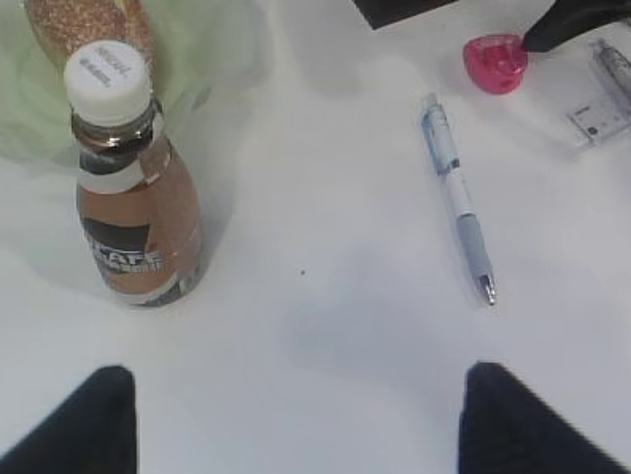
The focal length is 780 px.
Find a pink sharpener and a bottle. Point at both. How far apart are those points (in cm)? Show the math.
Pink sharpener: pixel (493, 58), depth: about 50.8 cm
Bottle: pixel (135, 188), depth: about 34.1 cm
Gap across the image: about 21.9 cm
Depth gap = 50.8 - 34.1 = 16.7 cm
Total distance = sqrt(gap across the image^2 + depth gap^2) = sqrt(21.9^2 + 16.7^2) = 27.5 cm
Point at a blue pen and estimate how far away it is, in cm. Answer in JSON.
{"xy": [436, 124], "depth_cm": 48.7}
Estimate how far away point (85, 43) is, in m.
0.452
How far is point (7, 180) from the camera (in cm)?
46.9
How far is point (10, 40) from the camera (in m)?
0.518
